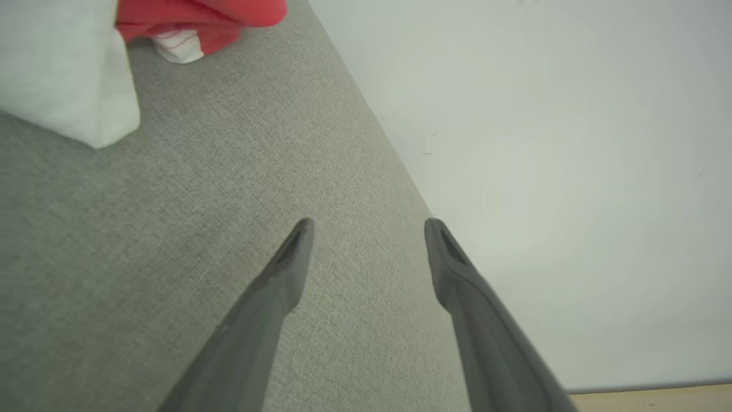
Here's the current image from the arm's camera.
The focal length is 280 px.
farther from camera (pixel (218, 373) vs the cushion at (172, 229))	the cushion at (172, 229)
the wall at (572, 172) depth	0.557m
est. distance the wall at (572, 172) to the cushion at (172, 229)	0.674m
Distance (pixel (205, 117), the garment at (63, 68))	0.066m
